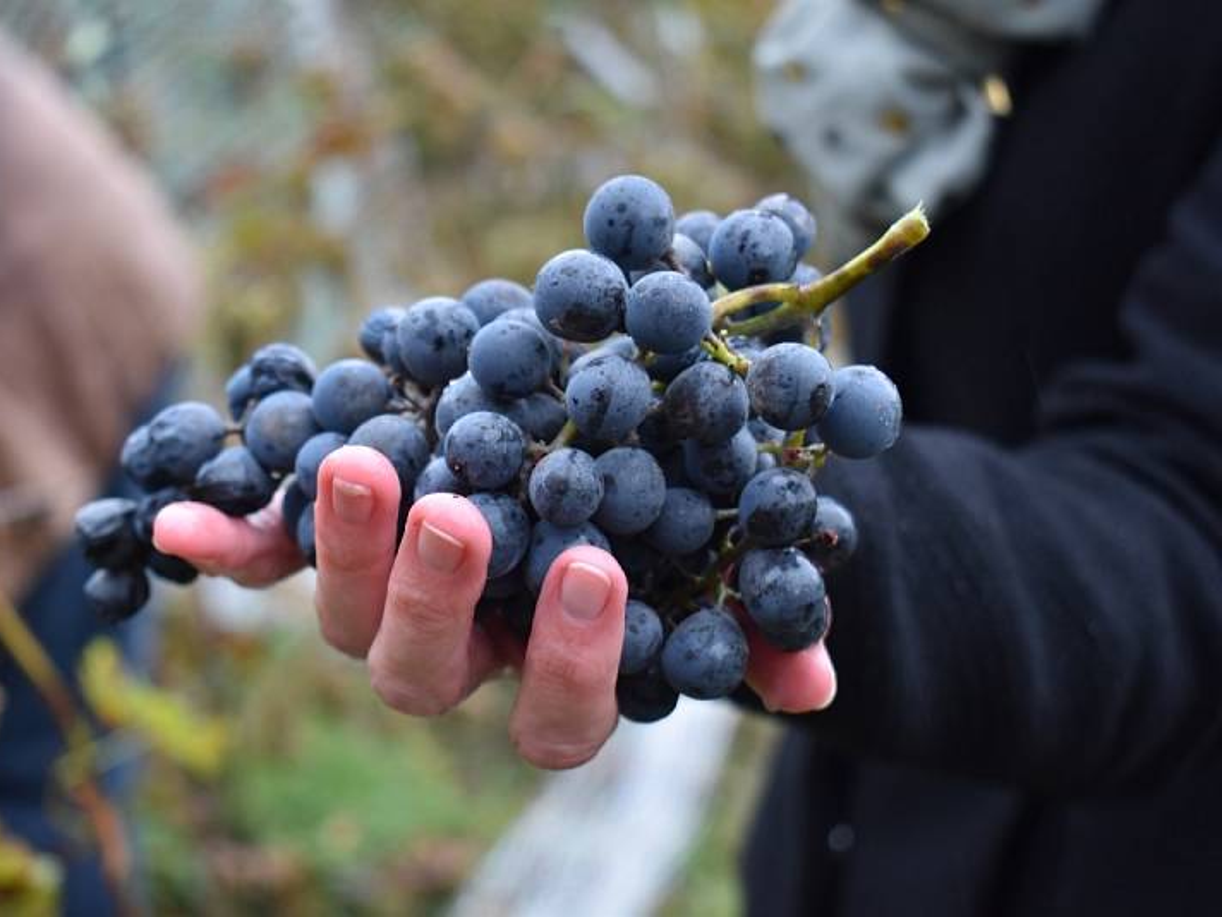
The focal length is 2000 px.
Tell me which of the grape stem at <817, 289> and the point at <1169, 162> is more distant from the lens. Looks like the point at <1169, 162>.
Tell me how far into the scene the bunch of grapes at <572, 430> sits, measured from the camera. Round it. Close to 0.34 m.
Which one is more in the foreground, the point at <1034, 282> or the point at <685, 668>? The point at <685, 668> is nearer the lens.
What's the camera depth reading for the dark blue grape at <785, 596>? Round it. About 0.34 m.
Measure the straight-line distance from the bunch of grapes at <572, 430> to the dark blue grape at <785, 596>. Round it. Roughly 0.05 m in a straight line.
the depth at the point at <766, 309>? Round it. 0.36 m, roughly.
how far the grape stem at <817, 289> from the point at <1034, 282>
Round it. ~0.18 m
